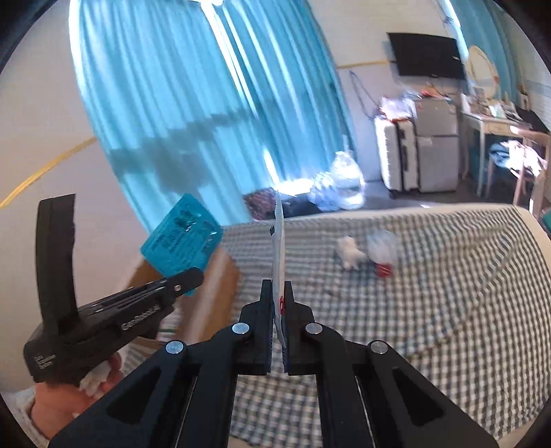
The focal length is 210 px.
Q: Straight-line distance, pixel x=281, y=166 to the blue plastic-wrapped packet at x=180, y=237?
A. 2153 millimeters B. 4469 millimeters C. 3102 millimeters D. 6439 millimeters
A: A. 2153 millimeters
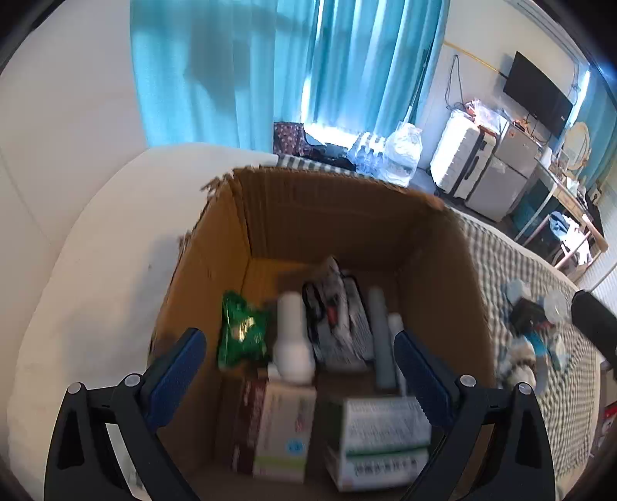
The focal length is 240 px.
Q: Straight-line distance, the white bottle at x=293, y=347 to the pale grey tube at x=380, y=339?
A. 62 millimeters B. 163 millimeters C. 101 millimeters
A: C. 101 millimeters
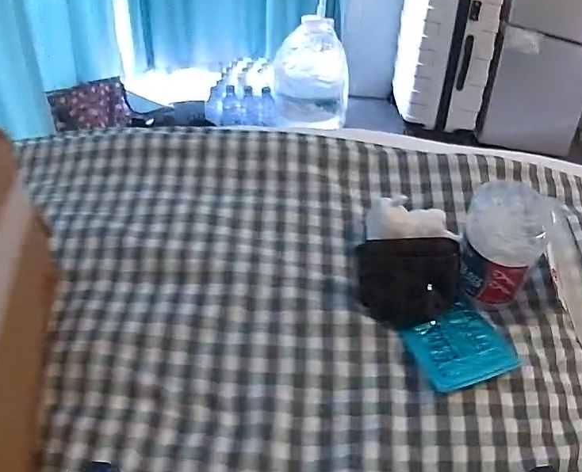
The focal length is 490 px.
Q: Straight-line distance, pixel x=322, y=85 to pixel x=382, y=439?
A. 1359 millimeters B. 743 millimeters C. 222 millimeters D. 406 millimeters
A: A. 1359 millimeters
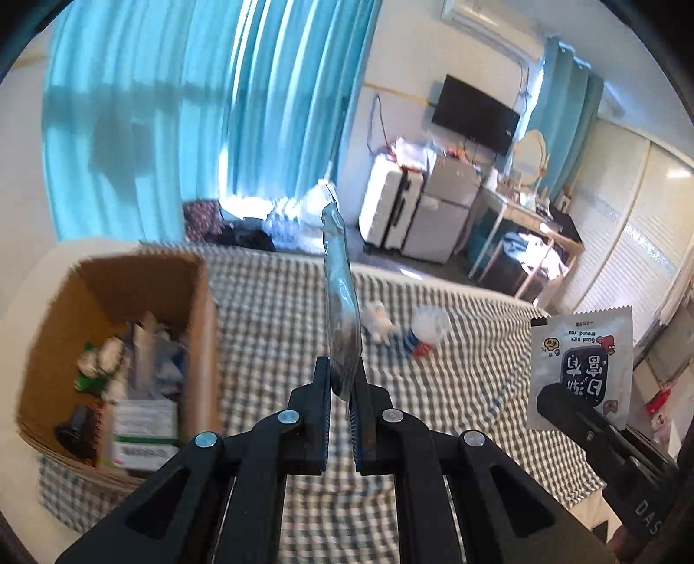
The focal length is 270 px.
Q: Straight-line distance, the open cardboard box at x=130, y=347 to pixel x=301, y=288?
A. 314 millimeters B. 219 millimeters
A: A. 314 millimeters
